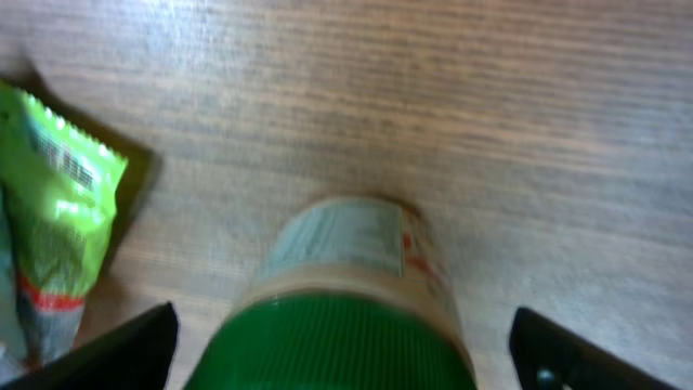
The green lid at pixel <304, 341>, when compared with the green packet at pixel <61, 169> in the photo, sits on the right.
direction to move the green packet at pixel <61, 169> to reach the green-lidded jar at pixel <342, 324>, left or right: right
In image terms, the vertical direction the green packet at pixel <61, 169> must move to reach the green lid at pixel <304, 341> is down.
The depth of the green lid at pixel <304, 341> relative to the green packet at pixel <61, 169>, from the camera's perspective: closer.
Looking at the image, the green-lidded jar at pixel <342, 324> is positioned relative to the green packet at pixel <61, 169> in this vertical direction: down.
